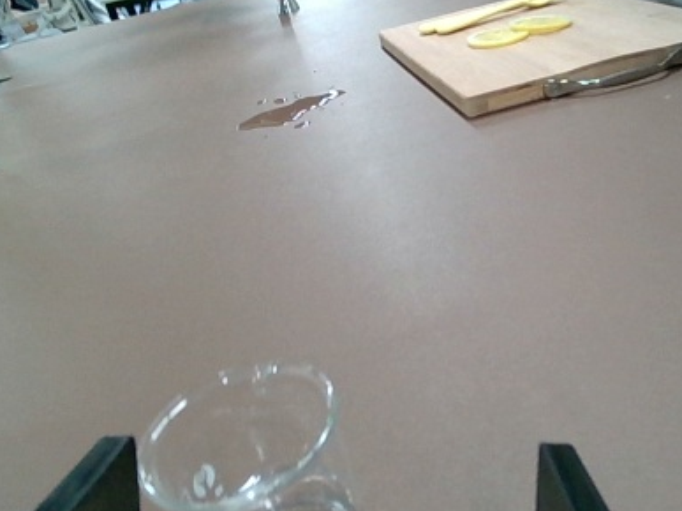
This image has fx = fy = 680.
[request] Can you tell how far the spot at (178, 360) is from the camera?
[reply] About 30.7 cm from the camera.
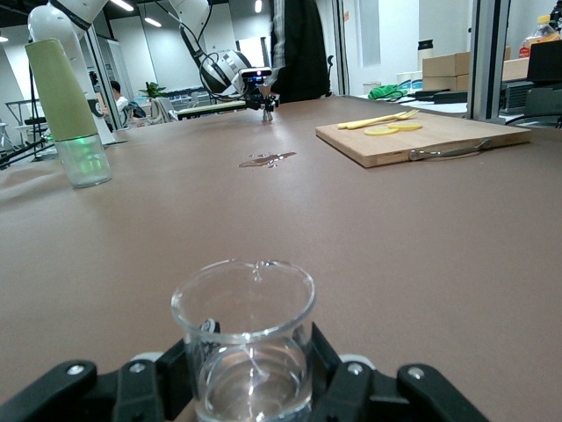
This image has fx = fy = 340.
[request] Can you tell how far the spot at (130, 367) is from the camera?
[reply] About 10.7 cm from the camera.
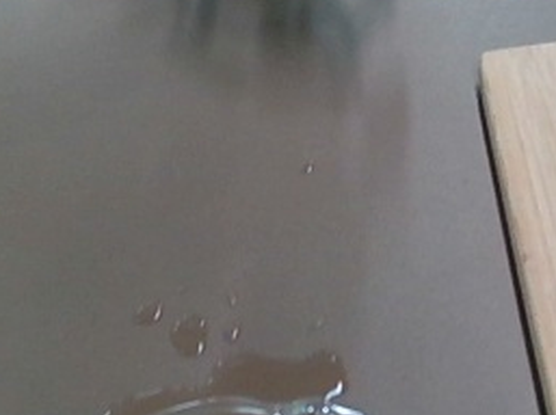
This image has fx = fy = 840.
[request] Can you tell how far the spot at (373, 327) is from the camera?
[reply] About 31.1 cm from the camera.
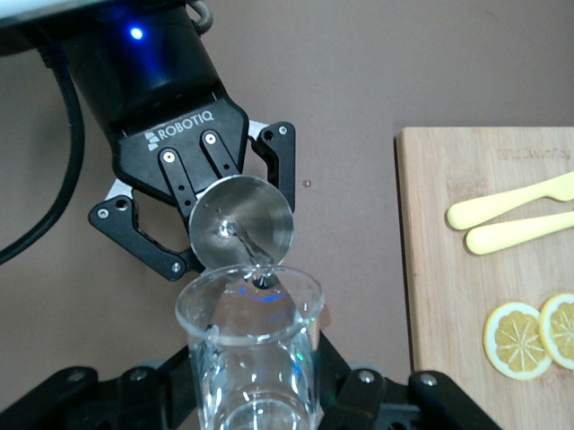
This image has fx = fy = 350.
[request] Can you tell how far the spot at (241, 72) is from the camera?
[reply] About 31.5 cm from the camera.
